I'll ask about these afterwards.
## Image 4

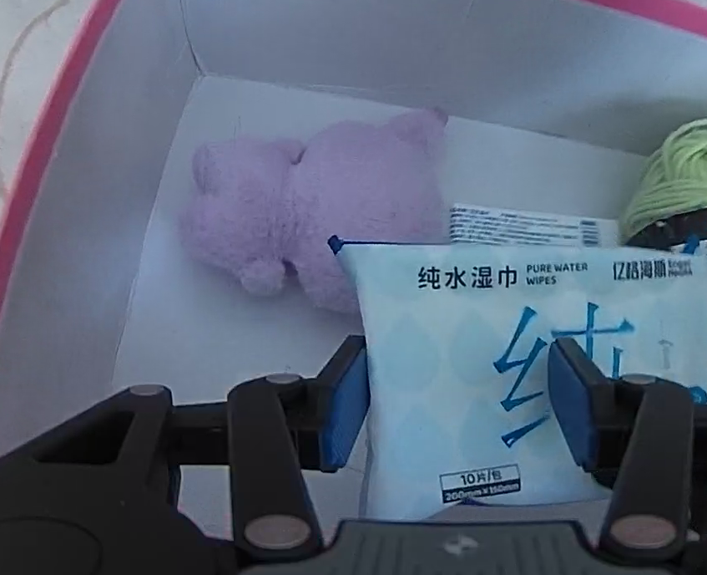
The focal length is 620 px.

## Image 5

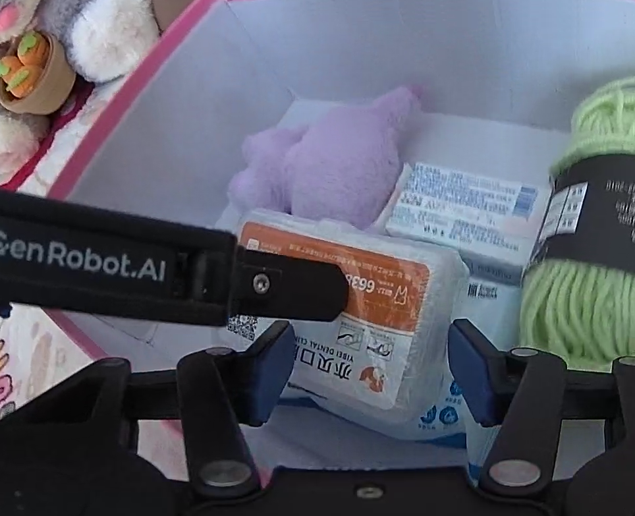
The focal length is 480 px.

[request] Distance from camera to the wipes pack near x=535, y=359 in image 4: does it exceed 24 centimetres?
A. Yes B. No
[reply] B. No
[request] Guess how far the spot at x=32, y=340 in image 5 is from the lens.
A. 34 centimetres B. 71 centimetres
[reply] A. 34 centimetres
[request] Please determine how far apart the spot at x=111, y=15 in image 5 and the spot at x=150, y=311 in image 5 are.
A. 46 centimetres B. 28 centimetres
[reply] A. 46 centimetres
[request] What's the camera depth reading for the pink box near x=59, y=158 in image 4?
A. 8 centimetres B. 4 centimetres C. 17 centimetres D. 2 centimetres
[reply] C. 17 centimetres
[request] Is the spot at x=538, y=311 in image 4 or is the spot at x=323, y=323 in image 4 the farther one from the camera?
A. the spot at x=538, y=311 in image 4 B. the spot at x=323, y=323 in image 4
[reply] B. the spot at x=323, y=323 in image 4
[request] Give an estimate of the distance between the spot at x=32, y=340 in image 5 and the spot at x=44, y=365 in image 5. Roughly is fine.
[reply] 4 centimetres
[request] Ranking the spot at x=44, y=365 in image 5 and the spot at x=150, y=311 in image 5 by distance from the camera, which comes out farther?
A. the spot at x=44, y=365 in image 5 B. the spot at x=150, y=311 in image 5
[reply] A. the spot at x=44, y=365 in image 5
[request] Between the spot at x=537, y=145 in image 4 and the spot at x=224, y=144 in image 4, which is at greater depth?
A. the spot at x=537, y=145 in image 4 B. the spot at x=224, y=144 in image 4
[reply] A. the spot at x=537, y=145 in image 4
